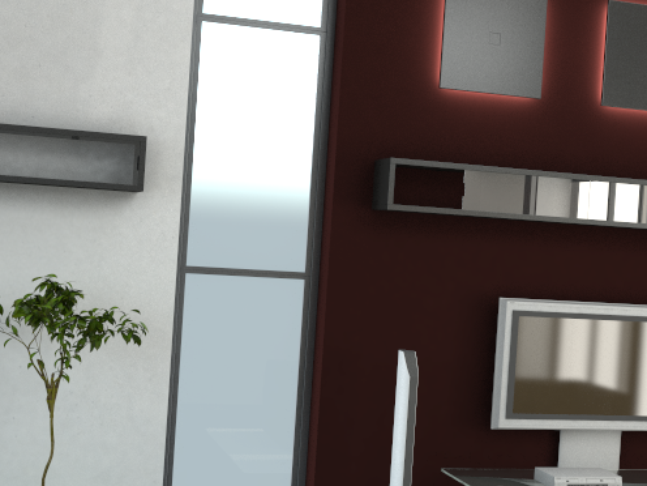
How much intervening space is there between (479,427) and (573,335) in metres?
0.82

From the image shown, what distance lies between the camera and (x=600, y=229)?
739 centimetres

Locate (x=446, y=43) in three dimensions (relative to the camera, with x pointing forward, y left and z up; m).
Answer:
(7.03, -0.75, 1.21)

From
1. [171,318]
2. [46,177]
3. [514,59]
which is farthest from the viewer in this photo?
[514,59]

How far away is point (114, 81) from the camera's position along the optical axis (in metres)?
6.58

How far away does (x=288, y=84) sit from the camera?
278 inches

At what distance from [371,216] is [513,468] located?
1.85m

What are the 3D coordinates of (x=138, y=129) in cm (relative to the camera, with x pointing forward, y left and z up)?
(662, 104, 64)

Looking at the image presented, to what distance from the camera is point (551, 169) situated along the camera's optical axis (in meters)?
7.29

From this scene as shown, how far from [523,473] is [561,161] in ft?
6.46

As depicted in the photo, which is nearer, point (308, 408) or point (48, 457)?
point (48, 457)

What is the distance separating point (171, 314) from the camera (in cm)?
669

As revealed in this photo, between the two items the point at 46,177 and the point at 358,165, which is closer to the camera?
the point at 46,177

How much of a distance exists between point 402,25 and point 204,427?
2.70 meters

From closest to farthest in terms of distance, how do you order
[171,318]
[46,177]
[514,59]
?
1. [46,177]
2. [171,318]
3. [514,59]

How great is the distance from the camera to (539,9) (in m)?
7.18

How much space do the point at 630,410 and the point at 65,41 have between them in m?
4.09

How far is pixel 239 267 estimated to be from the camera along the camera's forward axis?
7.01m

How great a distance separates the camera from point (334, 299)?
22.8 feet

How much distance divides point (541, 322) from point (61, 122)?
10.1 feet

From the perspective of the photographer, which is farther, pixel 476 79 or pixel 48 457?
pixel 476 79

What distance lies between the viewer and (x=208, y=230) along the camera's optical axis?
6954mm

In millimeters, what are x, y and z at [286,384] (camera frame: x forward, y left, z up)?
(7100, 226, -867)
